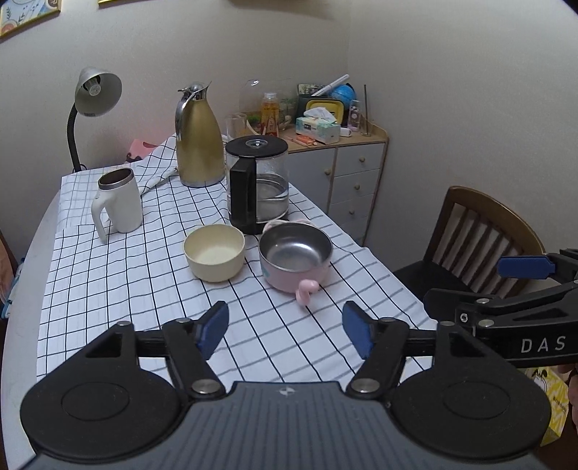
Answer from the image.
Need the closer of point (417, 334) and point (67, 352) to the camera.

point (417, 334)

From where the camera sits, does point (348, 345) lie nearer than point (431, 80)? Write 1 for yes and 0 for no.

1

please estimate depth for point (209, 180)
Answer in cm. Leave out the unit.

74.1

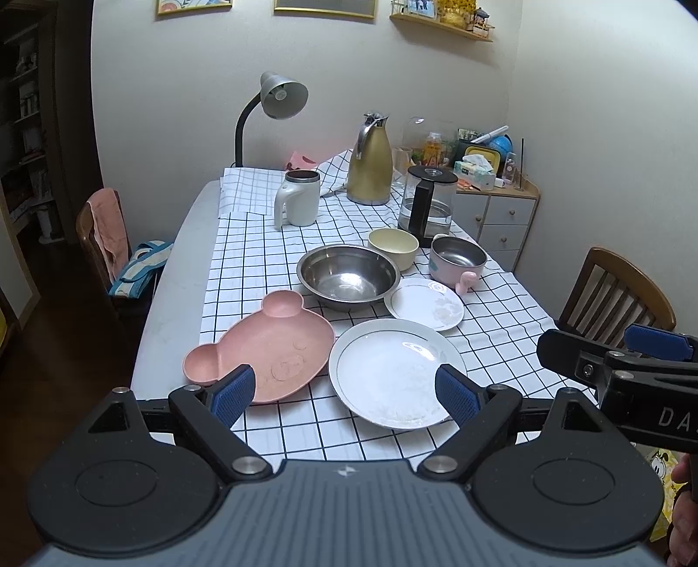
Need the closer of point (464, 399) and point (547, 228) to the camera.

point (464, 399)

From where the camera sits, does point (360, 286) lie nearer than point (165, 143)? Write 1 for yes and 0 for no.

1

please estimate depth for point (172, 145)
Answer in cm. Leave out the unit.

106.5

